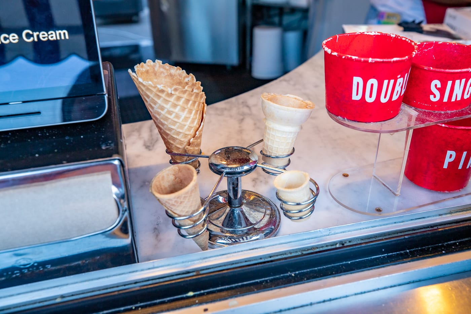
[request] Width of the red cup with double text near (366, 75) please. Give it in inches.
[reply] Approximately 4.2 in.
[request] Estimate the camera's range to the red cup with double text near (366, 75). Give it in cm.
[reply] Roughly 55.5 cm.
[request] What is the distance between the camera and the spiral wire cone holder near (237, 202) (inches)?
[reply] 24.0 in.
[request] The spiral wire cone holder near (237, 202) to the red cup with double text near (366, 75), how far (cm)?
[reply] Approximately 20.3 cm.
